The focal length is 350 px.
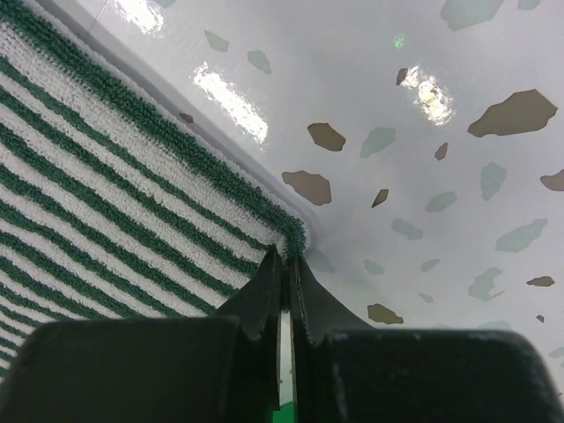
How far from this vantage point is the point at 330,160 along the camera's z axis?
0.412 feet

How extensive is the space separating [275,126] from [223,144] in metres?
0.021

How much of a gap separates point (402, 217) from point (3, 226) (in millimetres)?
170

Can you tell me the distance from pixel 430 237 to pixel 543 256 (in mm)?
46

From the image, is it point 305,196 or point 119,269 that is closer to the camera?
point 305,196

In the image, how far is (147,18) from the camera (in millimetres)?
106

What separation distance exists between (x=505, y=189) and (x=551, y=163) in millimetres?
16

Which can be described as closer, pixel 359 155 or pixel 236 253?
pixel 359 155

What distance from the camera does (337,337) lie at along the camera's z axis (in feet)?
0.108

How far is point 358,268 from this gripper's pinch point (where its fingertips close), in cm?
3.2

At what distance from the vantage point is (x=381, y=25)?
10.1 cm

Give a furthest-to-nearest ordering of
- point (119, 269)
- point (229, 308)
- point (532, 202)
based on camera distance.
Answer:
point (119, 269)
point (532, 202)
point (229, 308)

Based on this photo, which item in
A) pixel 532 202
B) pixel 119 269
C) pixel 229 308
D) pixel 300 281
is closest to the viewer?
pixel 229 308

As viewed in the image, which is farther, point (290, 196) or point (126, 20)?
point (290, 196)

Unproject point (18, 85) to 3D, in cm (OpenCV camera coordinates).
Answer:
(-9.3, -4.6, 11.8)

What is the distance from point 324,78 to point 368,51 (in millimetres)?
15

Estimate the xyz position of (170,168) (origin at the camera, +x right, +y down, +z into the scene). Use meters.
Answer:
(-0.045, -0.018, 0.130)

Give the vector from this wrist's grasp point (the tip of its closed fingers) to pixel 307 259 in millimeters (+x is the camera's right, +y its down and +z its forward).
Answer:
(10, 1, 3)

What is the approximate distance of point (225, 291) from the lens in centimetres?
16.0

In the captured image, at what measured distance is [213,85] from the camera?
0.115 m

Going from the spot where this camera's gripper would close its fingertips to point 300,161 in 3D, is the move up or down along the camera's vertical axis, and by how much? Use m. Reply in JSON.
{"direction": "up", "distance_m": 0.038}

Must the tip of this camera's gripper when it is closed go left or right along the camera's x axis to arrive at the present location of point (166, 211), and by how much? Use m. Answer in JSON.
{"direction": "left", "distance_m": 0.049}

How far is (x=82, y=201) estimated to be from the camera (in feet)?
0.461

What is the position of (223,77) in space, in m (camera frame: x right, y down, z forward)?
(-0.022, -0.046, 0.114)

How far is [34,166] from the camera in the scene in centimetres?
13.4

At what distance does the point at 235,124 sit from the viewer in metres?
0.122

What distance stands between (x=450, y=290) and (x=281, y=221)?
3.23 inches
